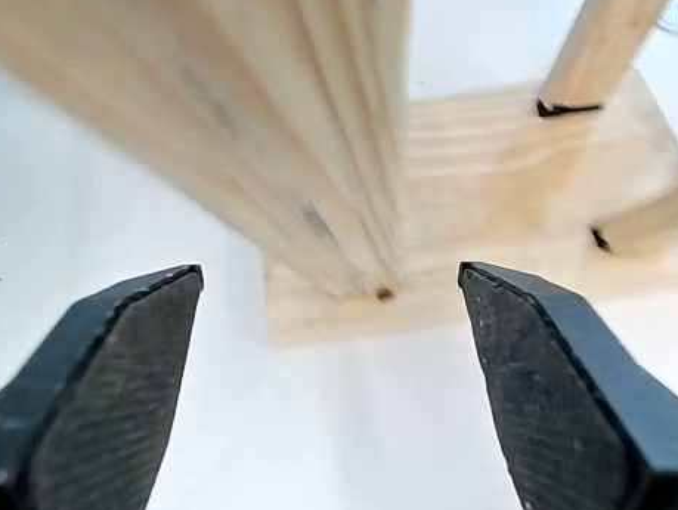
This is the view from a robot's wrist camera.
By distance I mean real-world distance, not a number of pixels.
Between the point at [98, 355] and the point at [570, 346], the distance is 2.6 inches.
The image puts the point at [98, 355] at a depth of 2.4 inches.
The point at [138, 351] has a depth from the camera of 2.8 inches.
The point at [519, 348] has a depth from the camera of 3.0 inches.
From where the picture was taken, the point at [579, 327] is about 2.6 inches away.
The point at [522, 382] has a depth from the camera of 2.9 inches.
